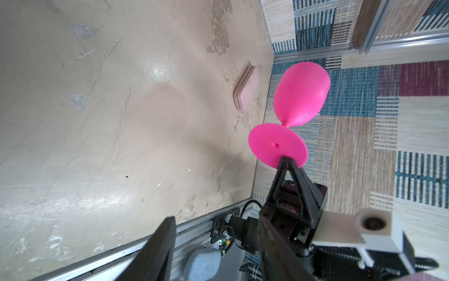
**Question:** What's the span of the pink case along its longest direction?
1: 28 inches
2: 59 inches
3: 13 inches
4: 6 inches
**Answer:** 4

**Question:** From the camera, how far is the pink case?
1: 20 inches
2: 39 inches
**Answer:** 1

